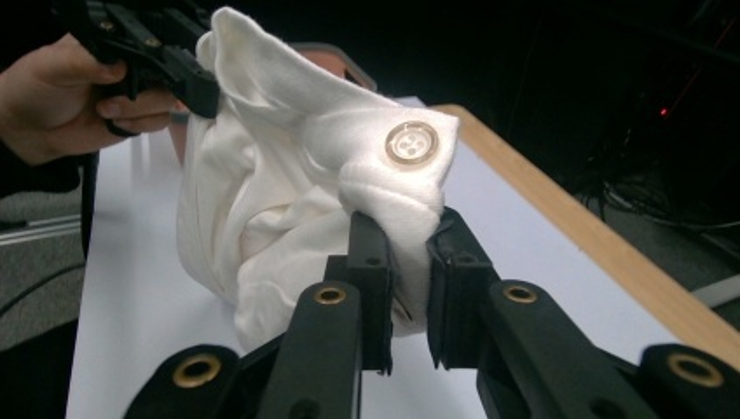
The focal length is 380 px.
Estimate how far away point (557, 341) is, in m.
0.057
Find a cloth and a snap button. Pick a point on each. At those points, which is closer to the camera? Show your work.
Cloth: at (311, 152), depth: about 14.5 cm
Snap button: at (412, 137), depth: about 10.0 cm
Depths: 10.0 < 14.5
Answer: snap button
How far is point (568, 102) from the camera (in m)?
1.447
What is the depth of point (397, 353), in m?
0.321
